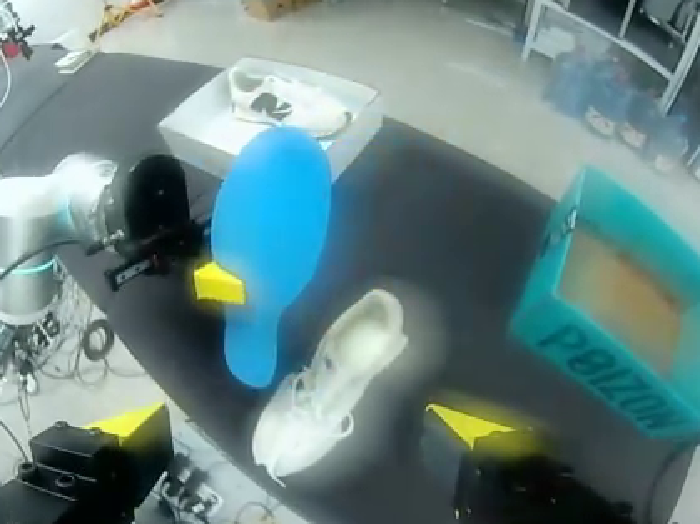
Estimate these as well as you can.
Input: Camera-to-insole located at 271,239 range? (in m) Number only.
Output: 0.21
Input: In the actual world, the spot at 111,59 is how far from the insole located at 271,239? (in m) Number only.
Output: 1.55
Input: Estimate depth: the spot at 476,141. (in m) Number only.
Output: 1.76
Input: The spot at 396,17 — depth? (in m) Number only.
Output: 2.50
Input: Quick one: depth of the spot at 366,137? (in m) Number only.
Output: 0.68
